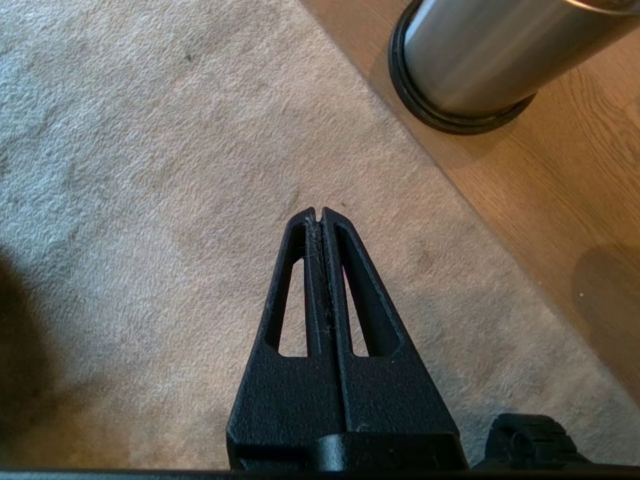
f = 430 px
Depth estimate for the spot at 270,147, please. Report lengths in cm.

64.4 centimetres

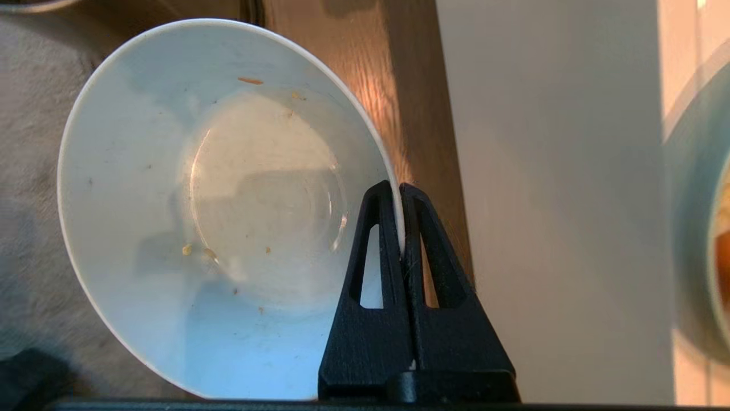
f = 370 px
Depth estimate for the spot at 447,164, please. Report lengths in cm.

59.7 centimetres

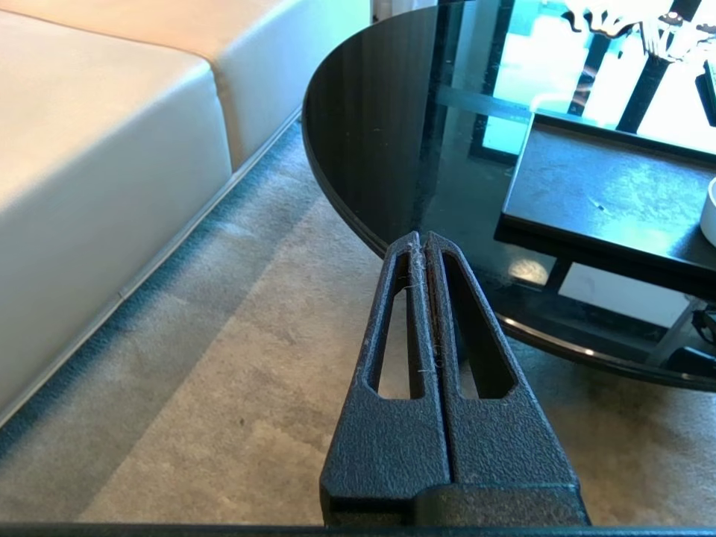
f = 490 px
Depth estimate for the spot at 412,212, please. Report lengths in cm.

56.3 centimetres

